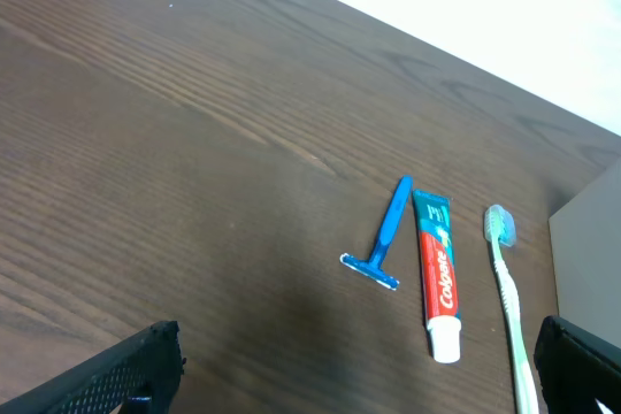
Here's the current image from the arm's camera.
Using only one horizontal arrow key, which one, left or right, walks a crosshair from the blue razor at <367, 268> onto the toothbrush at <500, 234>?
1. right
2. left
1
Turn the image a quarter turn anticlockwise: which of the toothpaste tube at <431, 205> or the blue razor at <367, 268> is then nearer the right-hand edge?
1. the toothpaste tube
2. the blue razor
2
If you pull the toothbrush at <500, 234> toward the centre of the photo, on which side of it are you, left or right?
1. right
2. left
2
